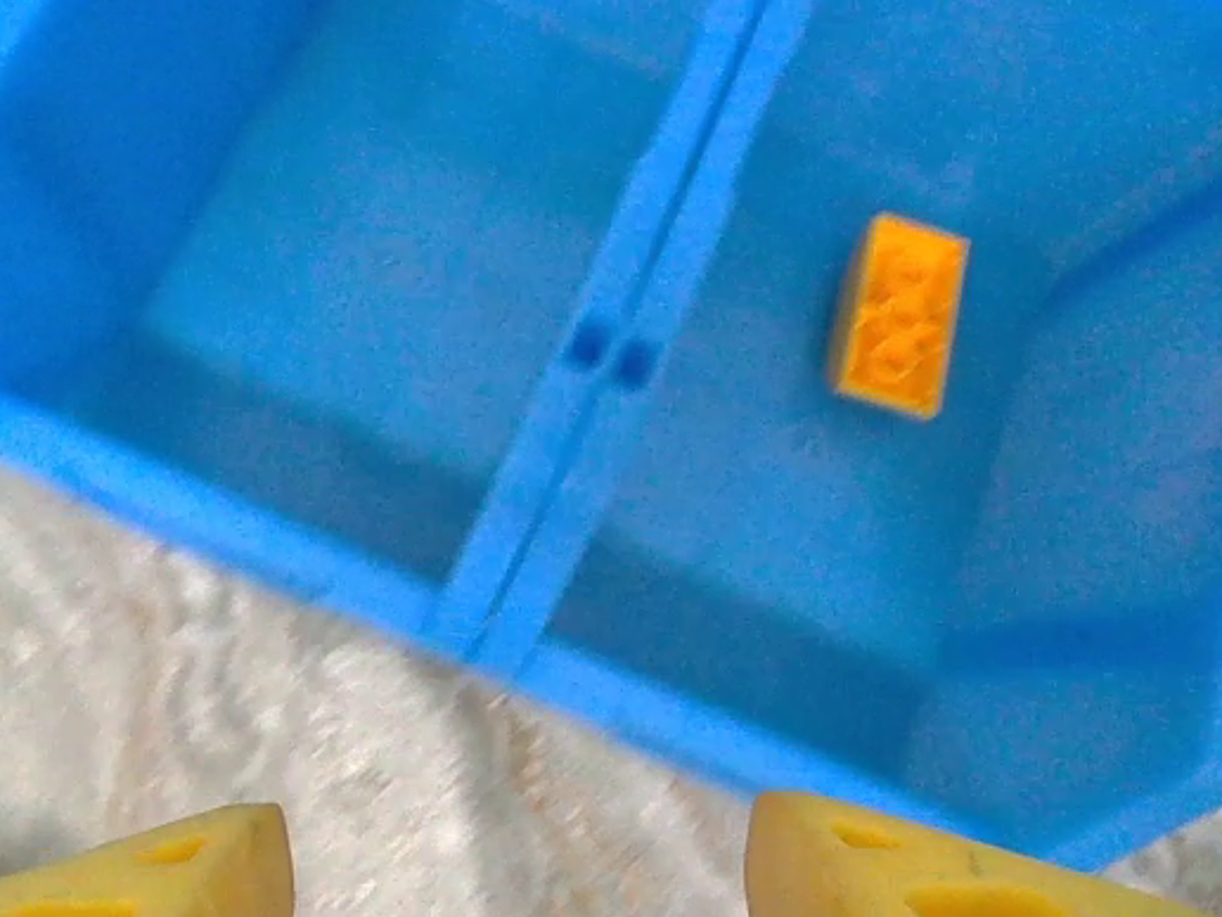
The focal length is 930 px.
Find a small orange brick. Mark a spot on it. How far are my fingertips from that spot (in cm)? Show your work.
Where the fingertips would meet: pixel (520, 844), depth ≈ 9.3 cm
Small orange brick: pixel (898, 304), depth ≈ 30.0 cm
Ahead = object depth − fingertip depth = 30.0 − 9.3 = 20.7 cm
Right of the fingertips ≈ 12.6 cm
Down from the fingertips ≈ -9.7 cm
Total distance = √(ahead² + right² + down²) = √(20.7² + 12.6² + (-9.7)²) = 26.1 cm
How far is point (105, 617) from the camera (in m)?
0.276
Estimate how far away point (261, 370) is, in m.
0.295
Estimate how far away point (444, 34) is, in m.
0.329
